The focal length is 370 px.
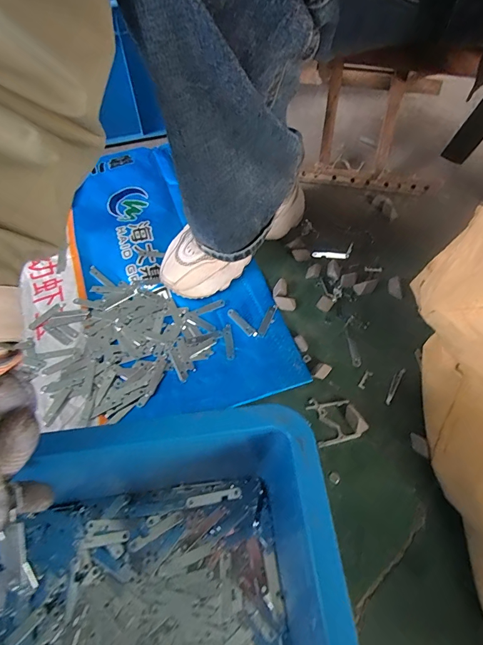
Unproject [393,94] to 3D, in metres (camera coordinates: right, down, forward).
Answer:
(0.241, -0.361, 0.593)

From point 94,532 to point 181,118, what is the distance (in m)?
0.373

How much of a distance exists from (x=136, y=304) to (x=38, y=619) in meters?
0.350

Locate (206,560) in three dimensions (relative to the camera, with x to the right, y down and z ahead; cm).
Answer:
(-3.2, 21.9, 34.4)

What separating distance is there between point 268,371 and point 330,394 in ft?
0.273

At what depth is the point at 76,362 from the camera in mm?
484

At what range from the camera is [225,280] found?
534 millimetres

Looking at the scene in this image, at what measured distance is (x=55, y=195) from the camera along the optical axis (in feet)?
0.746

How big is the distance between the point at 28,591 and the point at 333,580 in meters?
0.291

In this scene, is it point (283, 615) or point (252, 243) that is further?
point (252, 243)

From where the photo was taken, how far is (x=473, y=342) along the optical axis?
13.52 inches

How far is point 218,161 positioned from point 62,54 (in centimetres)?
14.3

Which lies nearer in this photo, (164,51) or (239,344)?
(164,51)

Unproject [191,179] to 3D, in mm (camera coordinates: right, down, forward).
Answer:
(-45, -127, 331)

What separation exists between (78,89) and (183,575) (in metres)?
0.386

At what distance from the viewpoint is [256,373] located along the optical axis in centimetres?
46.5

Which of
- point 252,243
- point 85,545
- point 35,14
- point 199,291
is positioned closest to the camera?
point 35,14

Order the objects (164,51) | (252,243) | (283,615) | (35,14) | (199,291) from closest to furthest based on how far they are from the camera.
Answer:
(35,14) < (164,51) < (283,615) < (252,243) < (199,291)

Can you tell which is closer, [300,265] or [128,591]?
[128,591]

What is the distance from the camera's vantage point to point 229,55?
0.226 metres

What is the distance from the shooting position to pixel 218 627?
1.046ft

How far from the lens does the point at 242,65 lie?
240 millimetres

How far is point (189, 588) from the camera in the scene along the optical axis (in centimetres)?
33.2
